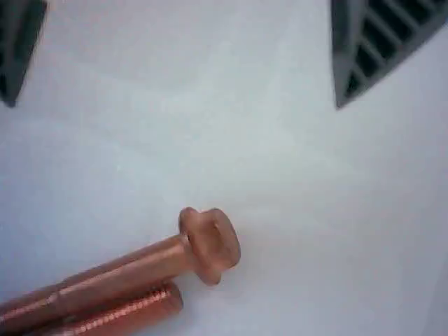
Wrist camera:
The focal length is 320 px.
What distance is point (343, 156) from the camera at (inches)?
7.1
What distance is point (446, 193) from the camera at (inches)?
6.9
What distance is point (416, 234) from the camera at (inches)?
7.0
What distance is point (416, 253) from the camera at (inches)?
7.0
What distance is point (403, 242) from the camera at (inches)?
7.0
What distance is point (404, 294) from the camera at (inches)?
6.9
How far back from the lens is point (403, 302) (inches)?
6.9
